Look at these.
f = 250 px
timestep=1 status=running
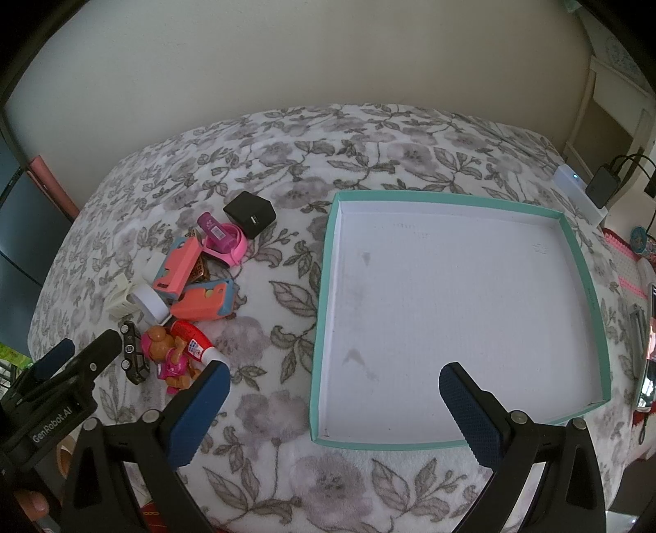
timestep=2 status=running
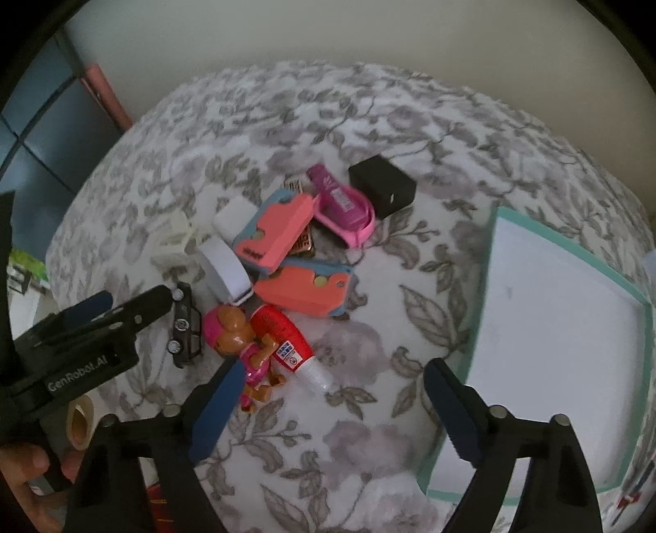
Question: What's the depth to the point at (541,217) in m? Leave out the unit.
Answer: 0.201

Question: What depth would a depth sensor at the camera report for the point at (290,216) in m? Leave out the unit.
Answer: 0.185

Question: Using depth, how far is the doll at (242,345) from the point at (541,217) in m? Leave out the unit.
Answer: 0.321

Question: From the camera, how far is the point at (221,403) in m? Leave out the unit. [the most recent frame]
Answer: 0.083

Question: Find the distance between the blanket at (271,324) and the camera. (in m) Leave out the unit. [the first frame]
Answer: 0.229

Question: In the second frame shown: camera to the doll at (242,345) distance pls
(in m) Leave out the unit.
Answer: 0.168

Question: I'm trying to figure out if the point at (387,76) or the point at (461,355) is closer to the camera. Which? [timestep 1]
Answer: point at (461,355)

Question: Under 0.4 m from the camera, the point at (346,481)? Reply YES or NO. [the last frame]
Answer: YES

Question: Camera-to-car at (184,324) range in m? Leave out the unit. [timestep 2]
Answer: 0.177

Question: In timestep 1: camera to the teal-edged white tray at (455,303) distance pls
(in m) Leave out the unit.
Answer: 0.211

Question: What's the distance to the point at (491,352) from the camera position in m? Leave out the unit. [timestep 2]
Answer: 0.167

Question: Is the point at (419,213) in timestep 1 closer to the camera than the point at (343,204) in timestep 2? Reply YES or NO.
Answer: NO

